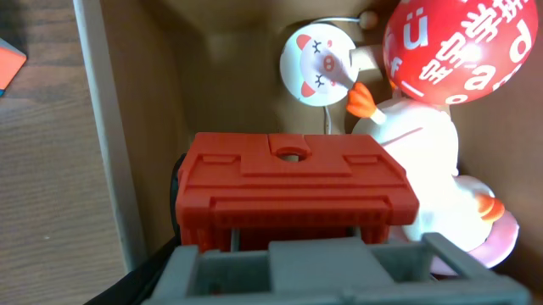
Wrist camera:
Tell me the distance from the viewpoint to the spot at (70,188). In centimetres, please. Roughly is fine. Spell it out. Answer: seventeen centimetres
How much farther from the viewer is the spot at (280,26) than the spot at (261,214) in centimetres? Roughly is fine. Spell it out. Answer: ten centimetres
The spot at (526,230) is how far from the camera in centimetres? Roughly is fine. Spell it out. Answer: fifteen centimetres
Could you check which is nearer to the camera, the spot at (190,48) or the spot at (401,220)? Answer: the spot at (401,220)
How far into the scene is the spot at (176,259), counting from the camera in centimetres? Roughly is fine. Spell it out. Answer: six centimetres
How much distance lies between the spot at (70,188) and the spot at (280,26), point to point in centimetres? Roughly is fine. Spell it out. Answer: seventeen centimetres
